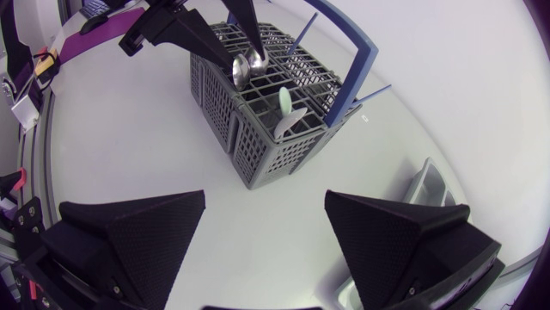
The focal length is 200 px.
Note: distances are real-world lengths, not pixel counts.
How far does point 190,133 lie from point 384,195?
1.156ft

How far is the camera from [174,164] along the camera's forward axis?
24.7cm

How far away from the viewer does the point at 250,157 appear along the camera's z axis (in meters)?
0.21

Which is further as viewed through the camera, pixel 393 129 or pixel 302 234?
pixel 393 129

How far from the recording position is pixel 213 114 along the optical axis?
25.8 centimetres

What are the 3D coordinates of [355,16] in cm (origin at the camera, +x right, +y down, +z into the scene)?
(30.8, -44.8, 52.4)

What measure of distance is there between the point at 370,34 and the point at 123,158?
0.74 m

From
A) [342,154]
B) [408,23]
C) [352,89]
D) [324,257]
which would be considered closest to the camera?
[352,89]

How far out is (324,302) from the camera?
0.19m

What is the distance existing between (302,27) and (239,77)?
62.1 centimetres

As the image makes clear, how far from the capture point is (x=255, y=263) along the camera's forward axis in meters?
0.20

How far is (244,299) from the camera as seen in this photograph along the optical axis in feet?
0.58

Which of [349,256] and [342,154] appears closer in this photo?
[349,256]

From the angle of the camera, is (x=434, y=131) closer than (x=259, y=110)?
No

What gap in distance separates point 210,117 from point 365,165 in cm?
28.5

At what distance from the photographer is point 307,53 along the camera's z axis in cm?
26.2

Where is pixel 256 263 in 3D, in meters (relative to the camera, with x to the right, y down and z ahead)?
(-0.013, 0.142, 0.205)

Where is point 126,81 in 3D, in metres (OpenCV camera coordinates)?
(-0.280, -0.127, 0.301)

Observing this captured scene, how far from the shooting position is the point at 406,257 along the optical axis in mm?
39

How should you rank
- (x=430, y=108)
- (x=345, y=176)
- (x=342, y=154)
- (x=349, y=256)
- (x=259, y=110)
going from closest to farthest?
(x=349, y=256) → (x=259, y=110) → (x=345, y=176) → (x=342, y=154) → (x=430, y=108)

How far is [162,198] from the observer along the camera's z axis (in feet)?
0.23

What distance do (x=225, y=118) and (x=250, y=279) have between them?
0.646 feet

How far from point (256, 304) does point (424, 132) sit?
2.139 feet
